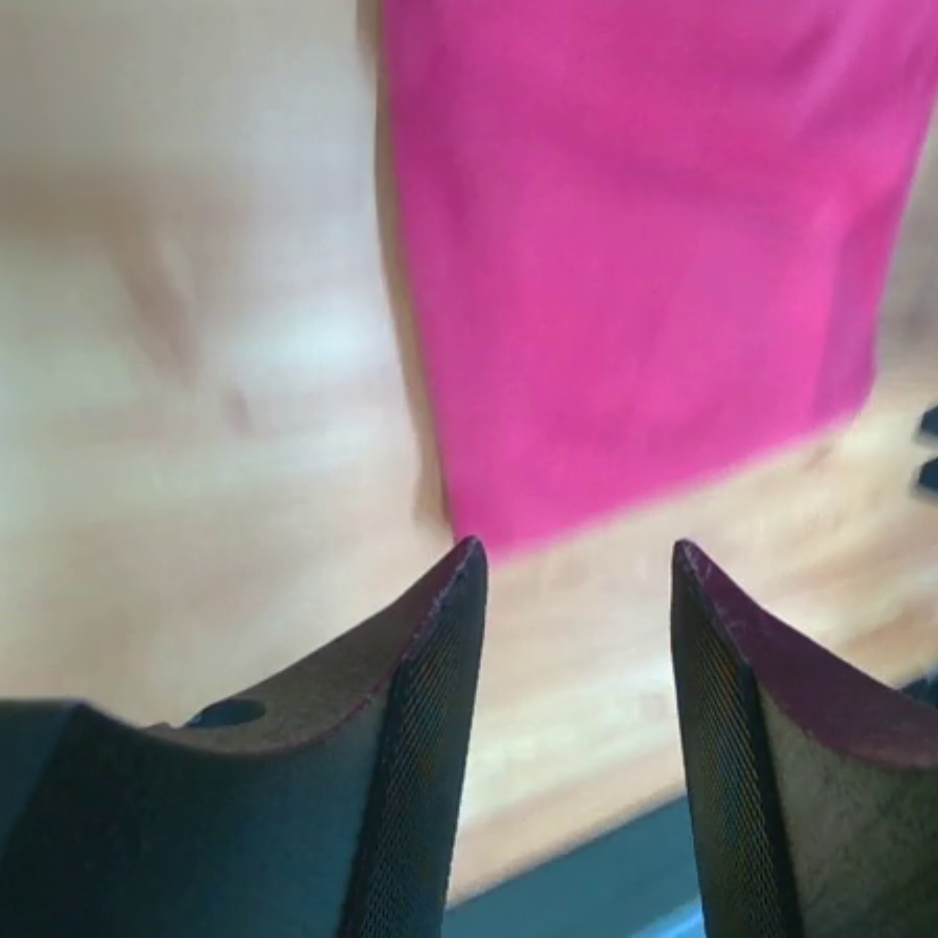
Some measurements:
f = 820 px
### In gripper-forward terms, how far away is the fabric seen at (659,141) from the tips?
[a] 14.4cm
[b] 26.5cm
[a]

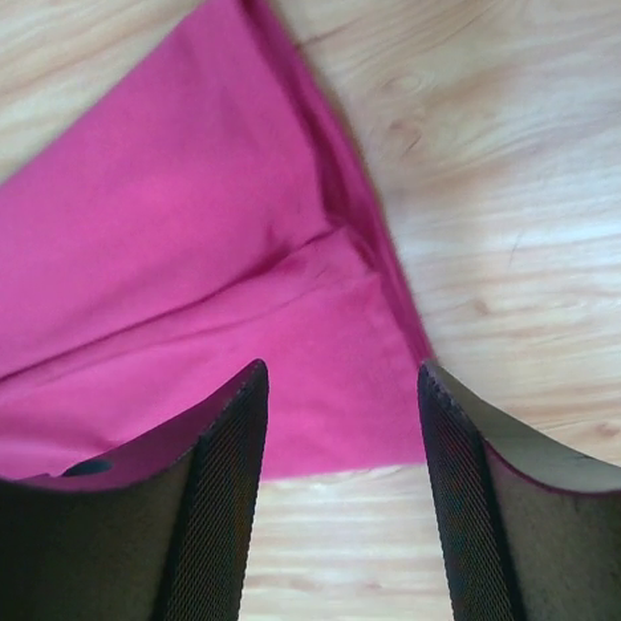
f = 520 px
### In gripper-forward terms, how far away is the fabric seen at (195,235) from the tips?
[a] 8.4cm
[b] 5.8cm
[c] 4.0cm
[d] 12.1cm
[a]

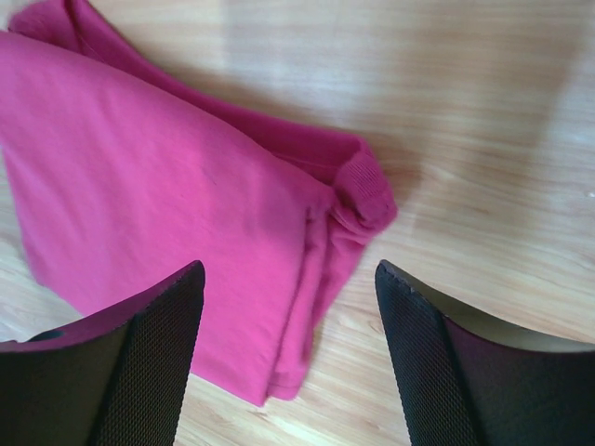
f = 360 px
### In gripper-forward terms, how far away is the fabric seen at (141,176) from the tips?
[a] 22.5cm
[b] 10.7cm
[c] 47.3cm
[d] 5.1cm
[d]

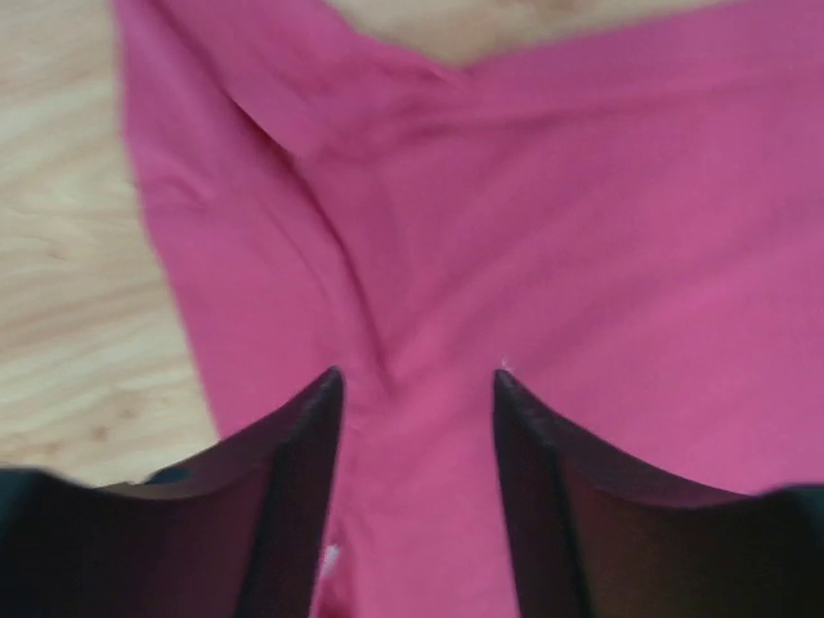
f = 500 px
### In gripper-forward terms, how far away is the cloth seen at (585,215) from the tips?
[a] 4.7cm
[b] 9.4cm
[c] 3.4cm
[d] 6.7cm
[b]

